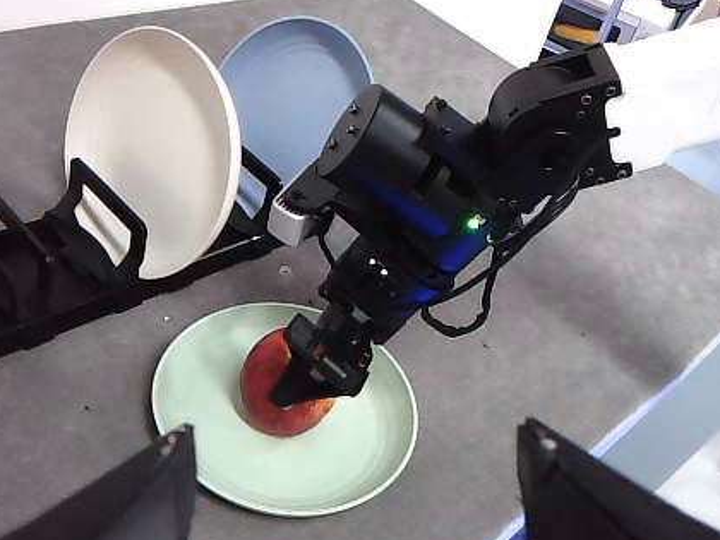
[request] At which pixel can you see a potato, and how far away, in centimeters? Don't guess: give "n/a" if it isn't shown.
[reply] n/a
[request] How far forward until the jaws are level with the apple (centimeters)? Round it. Don't guess: give "n/a" if it isn't shown.
[reply] 38
